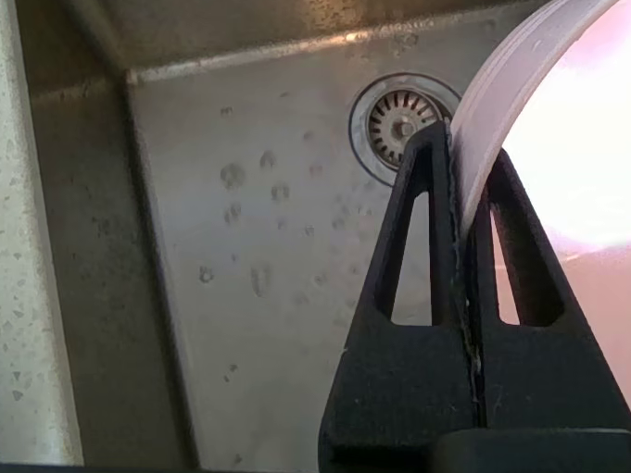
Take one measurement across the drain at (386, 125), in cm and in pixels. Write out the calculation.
Physical size ~ 10.1 cm
Edge pixels: (358, 158), (429, 77)
Size in the image = sqrt((429 - 358)**2 + (158 - 77)**2) = 108 px
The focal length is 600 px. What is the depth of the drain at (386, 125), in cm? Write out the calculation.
Distance from the camera = focal length * physical size / size in the image = 600 * 10.1 / 108 = 56.1 cm
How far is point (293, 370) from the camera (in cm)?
46.7
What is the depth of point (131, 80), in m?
0.498
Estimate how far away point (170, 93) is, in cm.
50.6
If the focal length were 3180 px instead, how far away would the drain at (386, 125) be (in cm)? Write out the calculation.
Distance from the camera = focal length * physical size / size in the image = 3180 * 10.1 / 108 = 297.4 cm
